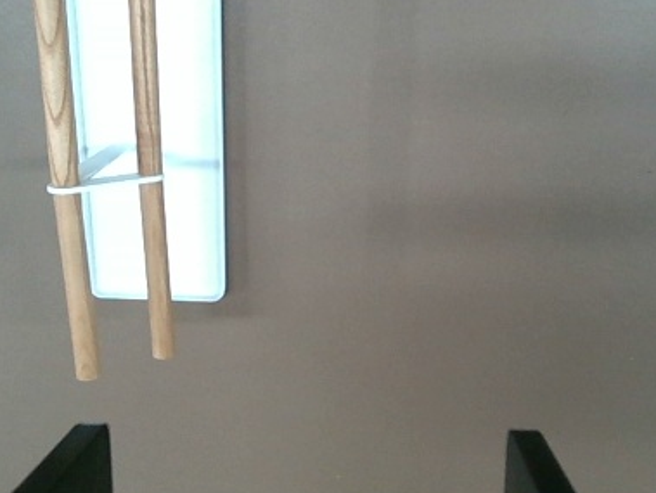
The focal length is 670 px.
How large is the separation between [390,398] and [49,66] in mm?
362

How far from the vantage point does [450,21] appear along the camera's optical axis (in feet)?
1.512

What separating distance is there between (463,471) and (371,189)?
263 mm

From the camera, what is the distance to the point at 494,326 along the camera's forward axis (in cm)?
53.6

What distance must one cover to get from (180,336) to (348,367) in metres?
0.138

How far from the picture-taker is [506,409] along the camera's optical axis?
1.840 ft

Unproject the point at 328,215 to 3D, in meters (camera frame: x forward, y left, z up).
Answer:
(0.510, 0.000, 0.024)

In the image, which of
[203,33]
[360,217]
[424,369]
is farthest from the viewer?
[424,369]

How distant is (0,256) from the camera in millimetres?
528

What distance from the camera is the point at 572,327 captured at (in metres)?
0.535

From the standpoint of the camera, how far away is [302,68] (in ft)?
1.558

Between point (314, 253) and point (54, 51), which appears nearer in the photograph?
point (54, 51)

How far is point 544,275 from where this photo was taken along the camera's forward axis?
0.521 meters

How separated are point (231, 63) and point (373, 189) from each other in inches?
5.43

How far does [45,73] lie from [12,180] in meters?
0.182

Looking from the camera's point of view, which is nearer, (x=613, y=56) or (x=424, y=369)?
(x=613, y=56)

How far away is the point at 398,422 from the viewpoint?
0.568 m

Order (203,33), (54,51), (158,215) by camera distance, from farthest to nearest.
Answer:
(203,33), (158,215), (54,51)

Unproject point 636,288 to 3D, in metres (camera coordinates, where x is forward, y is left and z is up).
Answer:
(0.522, -0.244, -0.033)

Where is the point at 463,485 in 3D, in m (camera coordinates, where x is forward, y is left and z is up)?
(0.587, -0.118, -0.207)

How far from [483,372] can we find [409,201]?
15.9cm

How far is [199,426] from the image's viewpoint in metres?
0.574

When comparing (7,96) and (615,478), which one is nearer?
(7,96)
